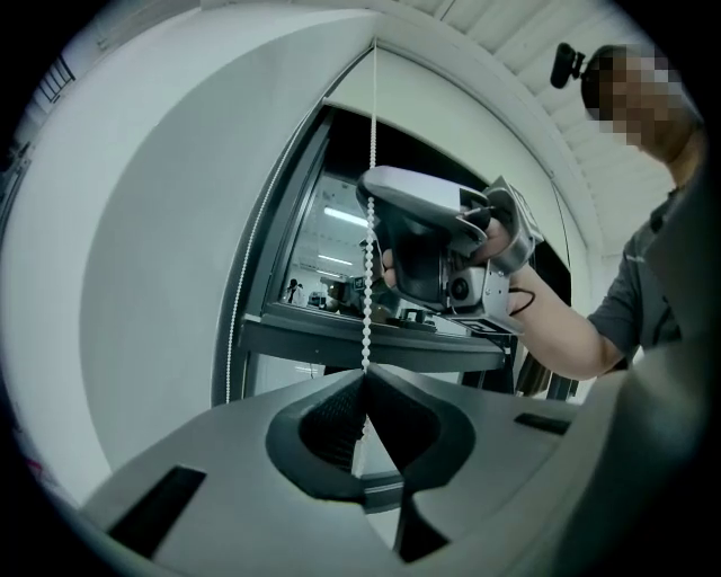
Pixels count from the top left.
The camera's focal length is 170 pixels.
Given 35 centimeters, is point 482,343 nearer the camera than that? no
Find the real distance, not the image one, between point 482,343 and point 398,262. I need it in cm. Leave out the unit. 54.6
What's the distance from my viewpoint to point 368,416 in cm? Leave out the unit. 9.6
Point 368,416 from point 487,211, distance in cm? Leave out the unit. 17.8
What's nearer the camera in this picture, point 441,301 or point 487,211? point 487,211
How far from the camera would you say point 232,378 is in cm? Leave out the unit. 28.1
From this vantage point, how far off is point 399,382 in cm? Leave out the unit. 7.9
